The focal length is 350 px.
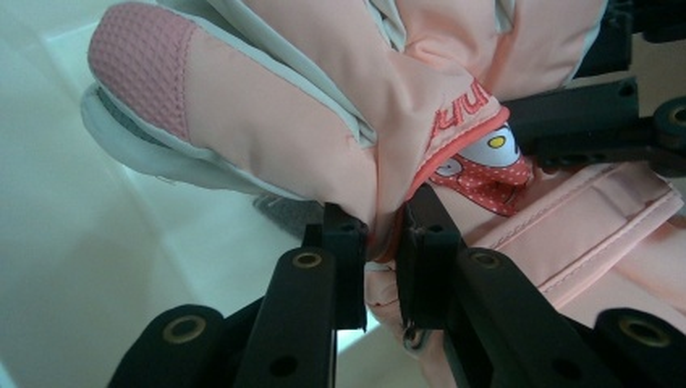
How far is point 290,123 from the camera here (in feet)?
0.231

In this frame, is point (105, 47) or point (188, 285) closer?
point (105, 47)

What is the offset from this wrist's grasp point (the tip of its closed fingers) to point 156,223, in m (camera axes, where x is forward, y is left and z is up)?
(0.083, 0.115, -0.009)

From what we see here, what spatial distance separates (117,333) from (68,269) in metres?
0.043

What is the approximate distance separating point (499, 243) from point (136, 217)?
18.7cm

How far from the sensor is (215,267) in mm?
202

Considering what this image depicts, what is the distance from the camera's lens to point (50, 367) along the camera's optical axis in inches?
6.97

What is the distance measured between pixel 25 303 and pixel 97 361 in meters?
0.047

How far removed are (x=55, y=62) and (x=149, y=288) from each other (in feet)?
0.440

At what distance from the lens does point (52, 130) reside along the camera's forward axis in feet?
0.616

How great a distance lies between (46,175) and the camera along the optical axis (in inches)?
7.30

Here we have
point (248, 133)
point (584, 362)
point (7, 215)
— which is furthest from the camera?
point (7, 215)

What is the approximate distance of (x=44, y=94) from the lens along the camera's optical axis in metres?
0.188

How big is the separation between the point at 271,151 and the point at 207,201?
15.0 centimetres

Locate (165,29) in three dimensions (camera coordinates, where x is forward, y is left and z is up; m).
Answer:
(0.062, 0.032, 0.029)

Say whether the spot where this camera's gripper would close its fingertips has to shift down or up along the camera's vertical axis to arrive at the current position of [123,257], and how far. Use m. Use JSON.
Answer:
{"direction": "down", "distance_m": 0.027}

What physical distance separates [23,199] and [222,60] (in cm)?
18.7

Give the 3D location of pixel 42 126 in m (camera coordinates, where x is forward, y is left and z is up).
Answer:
(0.186, 0.161, 0.036)

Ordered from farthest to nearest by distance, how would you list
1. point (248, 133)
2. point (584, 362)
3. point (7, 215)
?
1. point (7, 215)
2. point (248, 133)
3. point (584, 362)

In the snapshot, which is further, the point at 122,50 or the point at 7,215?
the point at 7,215

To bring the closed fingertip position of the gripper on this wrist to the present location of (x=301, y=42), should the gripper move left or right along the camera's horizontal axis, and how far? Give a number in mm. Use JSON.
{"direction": "left", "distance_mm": 18}

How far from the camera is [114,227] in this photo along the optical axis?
19.1 centimetres

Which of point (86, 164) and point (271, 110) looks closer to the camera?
point (271, 110)

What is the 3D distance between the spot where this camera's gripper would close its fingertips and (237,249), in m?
0.120

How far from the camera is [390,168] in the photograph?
8.0 centimetres

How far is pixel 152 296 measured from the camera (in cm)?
19.2

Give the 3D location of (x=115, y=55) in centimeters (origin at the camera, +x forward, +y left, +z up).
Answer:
(6.2, 4.0, 2.5)
